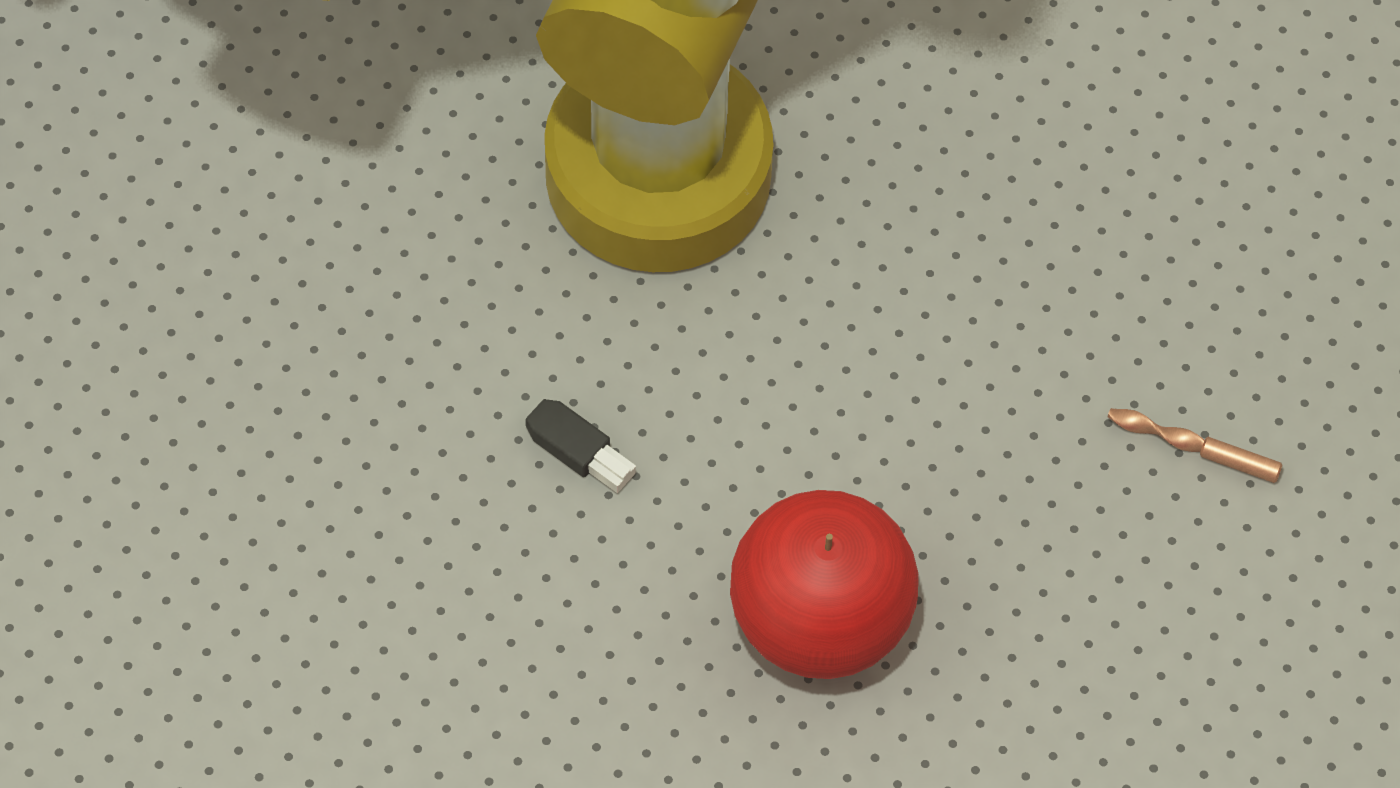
- What is the distance between point column 315, row 120 and the plug @ column 578, row 444, measured point to point? (Unit: metres) A rough figure will do. Just the number.
= 0.2
- Can you tell how far the plug @ column 578, row 444 is from the camera? (Unit: metres) A rough figure will do. Just the number.
= 1.6
- What's the length of the vector from point column 894, row 580 to point column 10, row 670? (Unit: metres) A rough figure will do. Just the number.
= 0.3
- Please tell me the depth of point column 10, row 670 as seen from the camera. (Unit: metres) A rough figure will do. Just the number.
= 1.6
- At what distance from the camera does point column 894, row 580 appear? (Unit: metres) A rough figure will do. Just the number.
= 1.6
- Need depth of point column 542, row 445 from the camera. (Unit: metres) A rough figure will do. Just the number.
= 1.6
